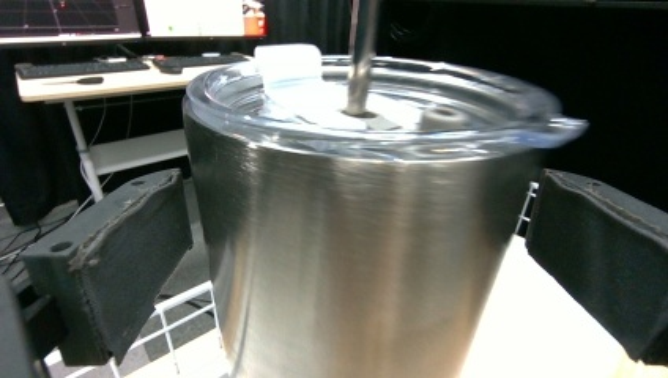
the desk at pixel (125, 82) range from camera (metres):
1.22
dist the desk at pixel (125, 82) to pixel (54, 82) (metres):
0.22
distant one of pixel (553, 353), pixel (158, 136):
pixel (158, 136)
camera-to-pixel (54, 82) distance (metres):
1.17
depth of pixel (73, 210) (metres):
1.69
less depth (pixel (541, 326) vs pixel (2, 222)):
pixel (541, 326)
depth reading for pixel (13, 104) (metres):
1.38
